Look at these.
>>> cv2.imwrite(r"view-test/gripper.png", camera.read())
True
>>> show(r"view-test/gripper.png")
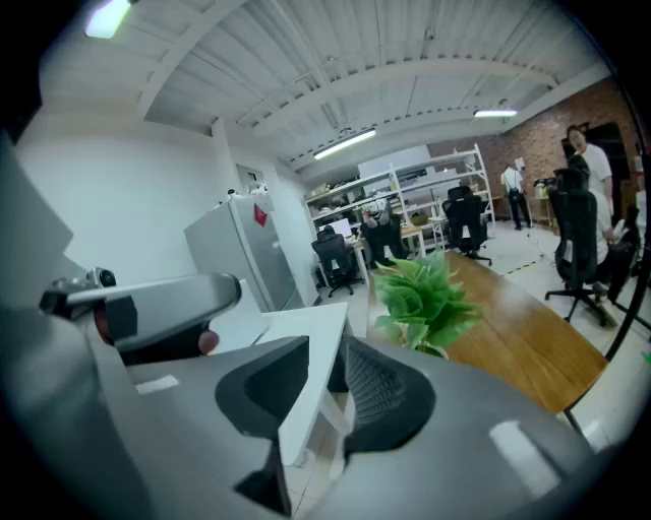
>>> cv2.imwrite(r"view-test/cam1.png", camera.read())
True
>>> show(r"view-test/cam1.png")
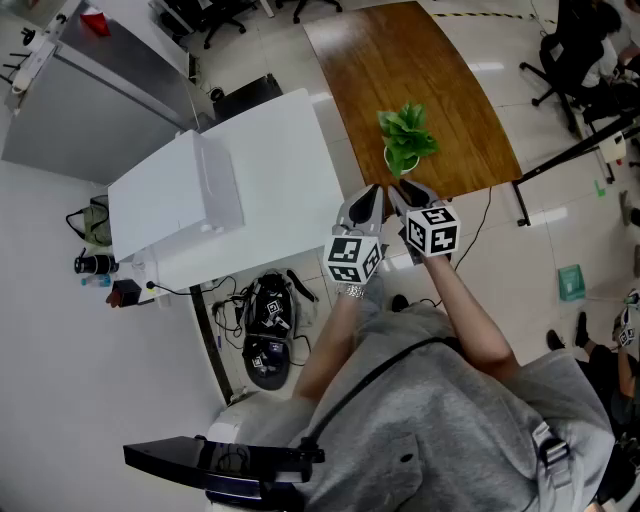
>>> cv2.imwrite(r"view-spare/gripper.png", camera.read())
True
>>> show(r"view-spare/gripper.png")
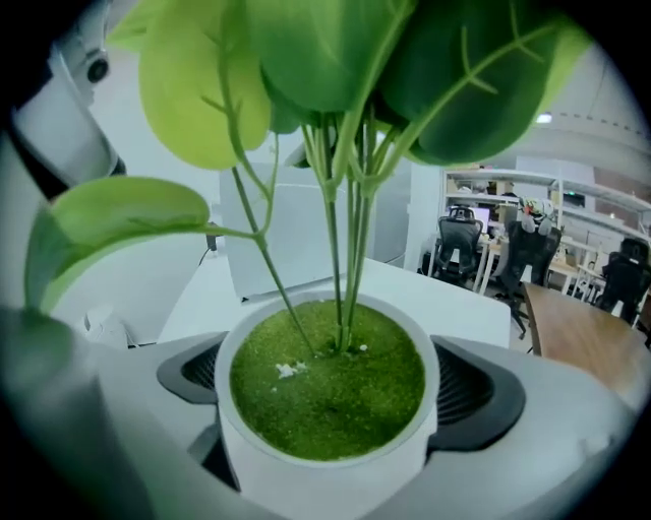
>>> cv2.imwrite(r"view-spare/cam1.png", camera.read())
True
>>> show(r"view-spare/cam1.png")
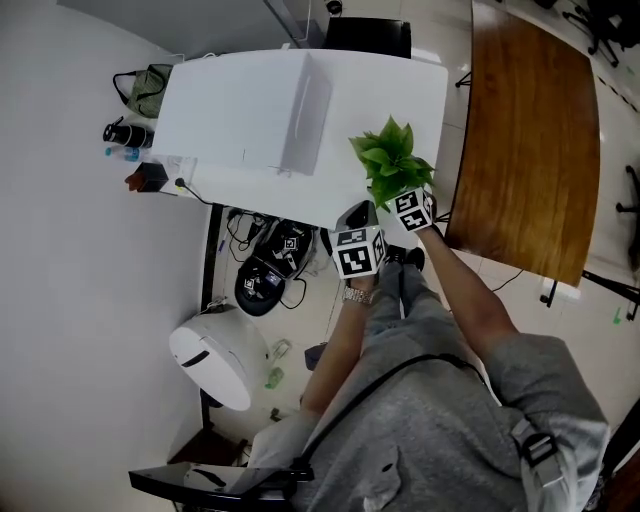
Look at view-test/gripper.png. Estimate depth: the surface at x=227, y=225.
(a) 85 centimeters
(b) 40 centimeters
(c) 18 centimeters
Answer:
(a)
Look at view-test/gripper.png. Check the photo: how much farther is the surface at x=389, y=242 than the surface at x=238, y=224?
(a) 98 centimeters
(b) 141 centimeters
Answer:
(a)
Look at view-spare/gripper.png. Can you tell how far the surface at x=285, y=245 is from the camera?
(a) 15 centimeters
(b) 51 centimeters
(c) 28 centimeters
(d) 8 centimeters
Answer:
(c)
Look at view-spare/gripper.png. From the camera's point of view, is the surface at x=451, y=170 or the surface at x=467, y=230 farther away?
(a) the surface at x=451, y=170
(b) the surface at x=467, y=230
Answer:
(a)
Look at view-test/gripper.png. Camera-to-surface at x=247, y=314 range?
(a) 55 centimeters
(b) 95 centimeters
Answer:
(a)
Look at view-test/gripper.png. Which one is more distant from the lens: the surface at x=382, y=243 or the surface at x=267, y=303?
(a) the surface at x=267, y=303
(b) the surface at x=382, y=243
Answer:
(b)
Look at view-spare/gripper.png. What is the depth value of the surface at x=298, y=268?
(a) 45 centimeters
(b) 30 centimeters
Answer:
(b)
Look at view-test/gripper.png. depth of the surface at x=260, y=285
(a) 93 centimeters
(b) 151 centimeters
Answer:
(a)
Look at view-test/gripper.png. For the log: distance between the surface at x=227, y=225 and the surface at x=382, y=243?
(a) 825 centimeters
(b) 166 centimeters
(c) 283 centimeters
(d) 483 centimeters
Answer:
(b)
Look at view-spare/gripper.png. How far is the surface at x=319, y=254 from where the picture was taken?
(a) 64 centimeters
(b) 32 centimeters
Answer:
(b)
